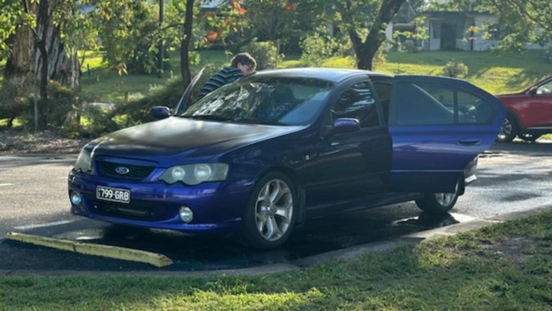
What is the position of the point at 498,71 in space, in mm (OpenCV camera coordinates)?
(12449, -4668, 51500)

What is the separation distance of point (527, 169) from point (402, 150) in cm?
705

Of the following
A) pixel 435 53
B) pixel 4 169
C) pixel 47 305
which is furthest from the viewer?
pixel 435 53

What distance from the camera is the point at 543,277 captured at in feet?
21.6

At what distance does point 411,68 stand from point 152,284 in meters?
46.6

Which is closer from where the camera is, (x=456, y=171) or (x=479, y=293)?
(x=479, y=293)

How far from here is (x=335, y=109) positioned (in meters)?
9.00

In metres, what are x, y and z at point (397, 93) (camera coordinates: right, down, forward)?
(1.27, -0.64, 9.58)

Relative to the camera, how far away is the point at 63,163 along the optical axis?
1565 centimetres

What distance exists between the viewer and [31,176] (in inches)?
509

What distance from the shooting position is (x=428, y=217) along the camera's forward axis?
33.8ft

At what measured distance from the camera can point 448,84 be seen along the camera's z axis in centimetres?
988

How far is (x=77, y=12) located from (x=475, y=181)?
11396mm

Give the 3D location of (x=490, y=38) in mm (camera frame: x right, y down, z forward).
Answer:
(7345, -3998, 31547)

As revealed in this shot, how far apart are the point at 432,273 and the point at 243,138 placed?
2.20m

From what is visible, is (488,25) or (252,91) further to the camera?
(488,25)

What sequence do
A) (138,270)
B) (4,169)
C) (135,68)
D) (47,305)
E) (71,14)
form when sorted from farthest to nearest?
1. (135,68)
2. (71,14)
3. (4,169)
4. (138,270)
5. (47,305)

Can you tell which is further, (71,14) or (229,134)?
(71,14)

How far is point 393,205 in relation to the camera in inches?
442

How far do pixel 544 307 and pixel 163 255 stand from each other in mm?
3103

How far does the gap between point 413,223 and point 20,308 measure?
17.3ft

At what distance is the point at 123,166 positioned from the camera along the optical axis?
793 cm

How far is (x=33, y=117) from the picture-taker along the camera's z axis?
2203cm
